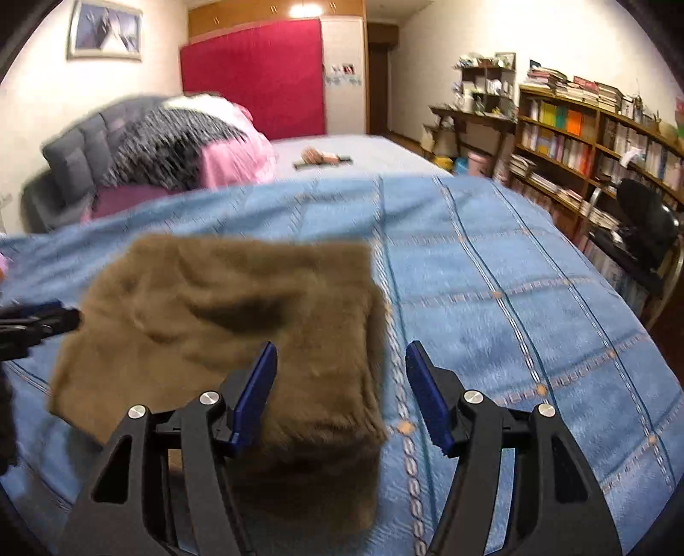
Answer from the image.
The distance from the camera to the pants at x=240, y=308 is 16.7 centimeters.
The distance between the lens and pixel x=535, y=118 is 137.0 centimeters.
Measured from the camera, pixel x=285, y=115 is 269.9 centimeters away.
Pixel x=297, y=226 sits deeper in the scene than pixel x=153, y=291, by 20.4 centimeters.
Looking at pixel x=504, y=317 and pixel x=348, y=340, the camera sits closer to pixel x=348, y=340.
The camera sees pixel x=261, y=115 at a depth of 265.6 centimeters.
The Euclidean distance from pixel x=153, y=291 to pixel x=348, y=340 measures 17.0 centimeters.
